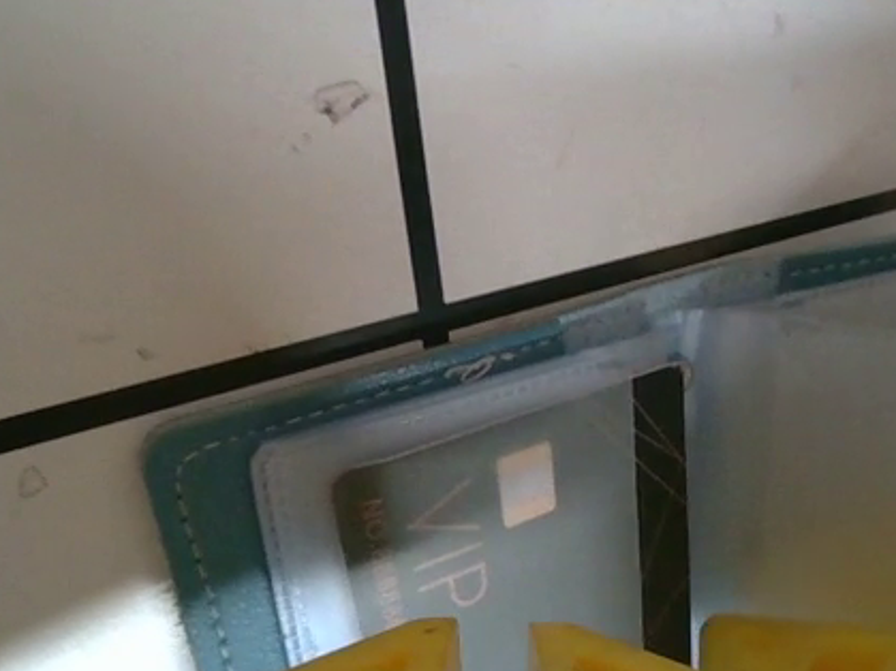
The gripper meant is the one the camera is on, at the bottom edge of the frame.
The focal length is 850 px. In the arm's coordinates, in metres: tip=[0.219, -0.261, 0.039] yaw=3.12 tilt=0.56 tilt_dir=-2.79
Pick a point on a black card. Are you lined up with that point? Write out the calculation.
Black card: pixel (465, 531)
Going straight down, the gripper lands at: (395, 558)
Error right in the picture ≈ 0.011 m
Error up in the picture ≈ 0.001 m
Picture right, in the arm's axes = (cos(yaw), sin(yaw)) = (cos(3.12), sin(3.12)) = (-1.000, 0.022)
Picture up, in the arm's axes = (-sin(yaw), cos(yaw)) = (-0.022, -1.000)
Move = error right × picture right + error up × picture up = 0.011 × (-1.000, 0.022) + 0.001 × (-0.022, -1.000) = (-0.011, -0.001) m
Goal = tip + move = (0.219, -0.261) + (-0.011, -0.001) = (0.208, -0.262) m
Distance to move = √((-0.011)² + (-0.001)²) = 0.011 m
Lined up (within 0.02 m)? 0.011 < 0.02, so yes
